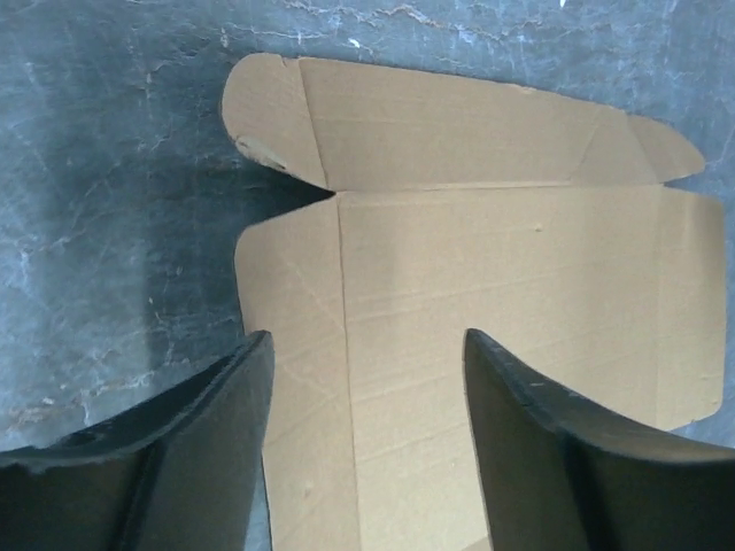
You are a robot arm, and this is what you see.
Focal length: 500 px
Input: For this image, determine the depth of the spot at (467, 95). (in centimeters) Return JSON.
Output: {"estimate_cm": 25.6}
Input: For this image, determine the depth of the spot at (598, 310). (in centimeters) Return JSON.
Output: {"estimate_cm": 30.1}
Input: For this image, determine the depth of the spot at (593, 443). (in centimeters) Return JSON.
Output: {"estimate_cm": 6.6}
Input: For this image, determine the depth of the spot at (687, 326). (in centimeters) Return JSON.
Output: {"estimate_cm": 35.6}
